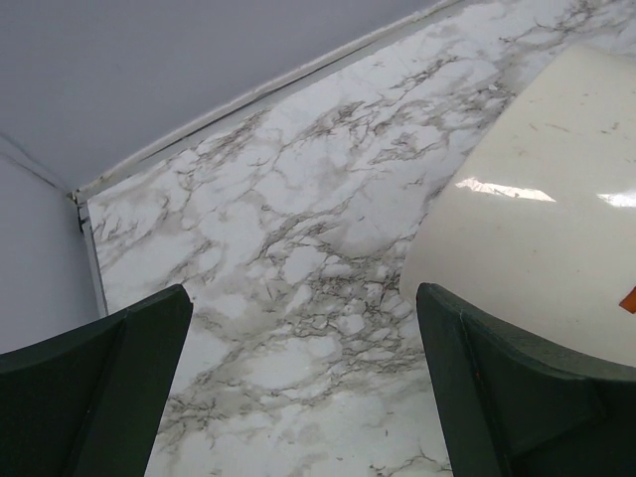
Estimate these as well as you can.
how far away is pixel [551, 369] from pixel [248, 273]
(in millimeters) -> ~444 millimeters
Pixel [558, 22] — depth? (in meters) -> Depth: 0.521 meters.
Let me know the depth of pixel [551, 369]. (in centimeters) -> 6.7 centimeters, roughly.
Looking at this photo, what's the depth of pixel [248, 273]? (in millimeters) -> Roughly 491 millimeters.
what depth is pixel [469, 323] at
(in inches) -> That's 3.9 inches.
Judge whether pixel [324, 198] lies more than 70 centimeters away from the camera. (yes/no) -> no
